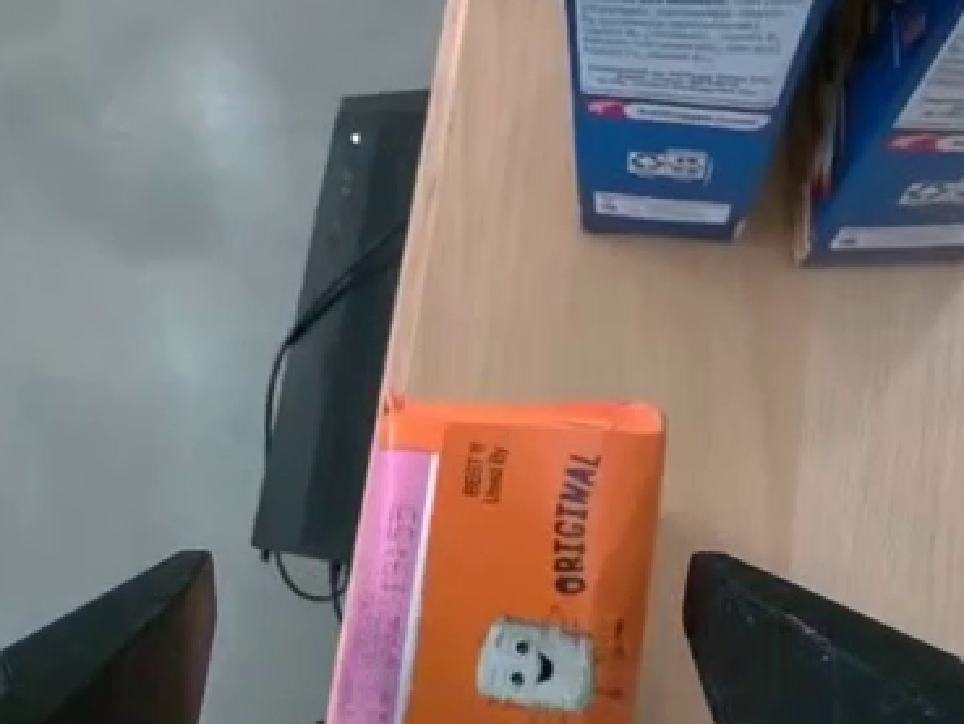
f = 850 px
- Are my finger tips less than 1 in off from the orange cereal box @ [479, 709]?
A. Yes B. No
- A
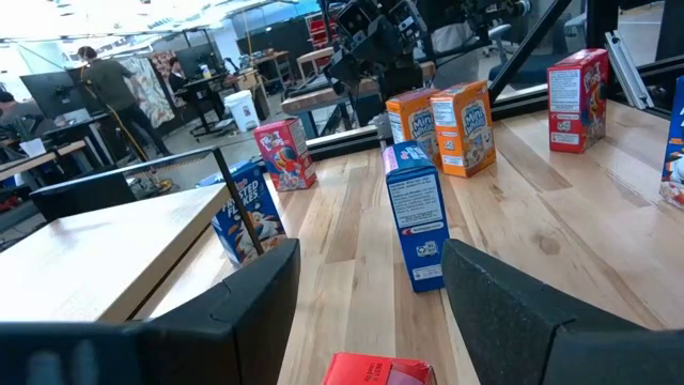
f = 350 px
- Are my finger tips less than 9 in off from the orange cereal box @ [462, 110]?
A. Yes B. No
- B
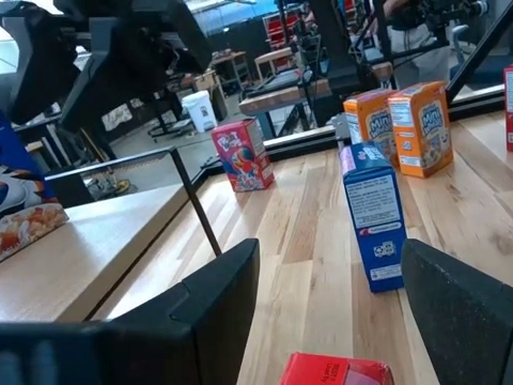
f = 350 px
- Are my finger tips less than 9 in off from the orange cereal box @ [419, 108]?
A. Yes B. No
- B
